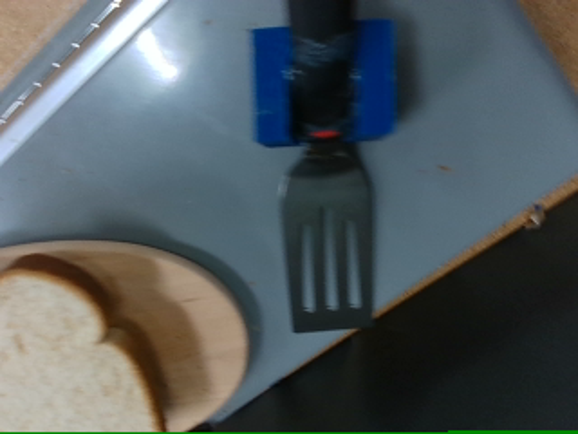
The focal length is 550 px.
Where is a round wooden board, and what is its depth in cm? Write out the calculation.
Pixel: (186, 315)
Opposite edges: (74, 241), (232, 392)
Size in pixels = √((232 - 74)² + (392 - 241)²) = 219 px
True size ≈ 10.6 cm
Distance from the camera = focal length × true size / size in pixels = 550 × 10.6 / 219 = 26.6 cm
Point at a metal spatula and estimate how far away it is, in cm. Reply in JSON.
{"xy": [327, 221], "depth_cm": 26.0}
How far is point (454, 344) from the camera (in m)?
0.450
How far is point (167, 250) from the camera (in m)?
0.269
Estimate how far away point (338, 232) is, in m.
0.262
